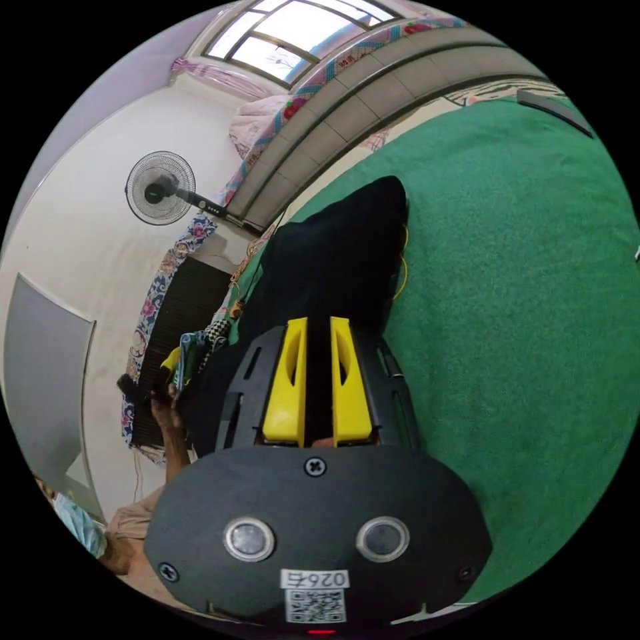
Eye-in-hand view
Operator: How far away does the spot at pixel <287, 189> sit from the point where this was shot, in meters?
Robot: 1.337 meters
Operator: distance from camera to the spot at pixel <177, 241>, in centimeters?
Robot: 131.3 centimeters
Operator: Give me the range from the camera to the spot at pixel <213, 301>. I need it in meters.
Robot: 1.498 meters
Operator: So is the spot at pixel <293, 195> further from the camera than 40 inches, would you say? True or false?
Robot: true
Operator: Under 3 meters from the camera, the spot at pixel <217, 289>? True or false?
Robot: true
